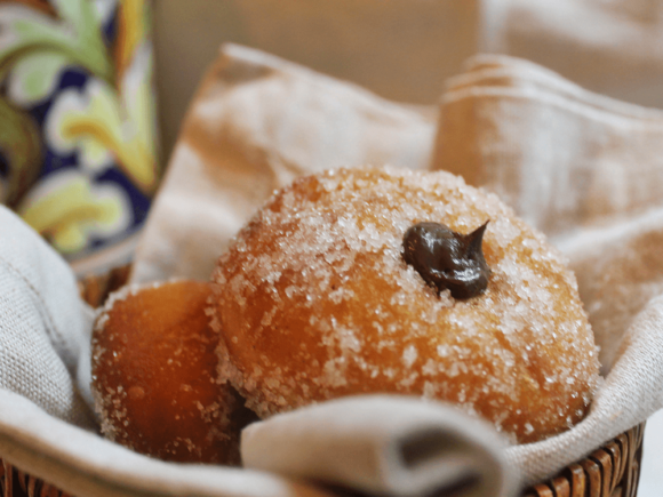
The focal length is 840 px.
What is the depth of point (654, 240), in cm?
22.5
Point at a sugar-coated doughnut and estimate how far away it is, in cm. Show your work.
Pixel: (389, 315)
Edges: (217, 267), (594, 346)
Size in the image = √((594 - 217)² + (346 - 267)²) = 385 px
Real size ≈ 8.2 cm
Depth = focal length · real size / size in the image = 840 · 8.2 / 385 = 17.9 cm
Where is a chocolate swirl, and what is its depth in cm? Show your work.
Pixel: (448, 258)
Edges: (406, 232), (487, 282)
Size in the image = √((487 - 406)² + (282 - 232)²) = 95 px
Real size ≈ 2.0 cm
Depth = focal length · real size / size in the image = 840 · 2.0 / 95 = 17.7 cm
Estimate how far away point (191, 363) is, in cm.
19.8
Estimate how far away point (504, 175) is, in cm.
26.1
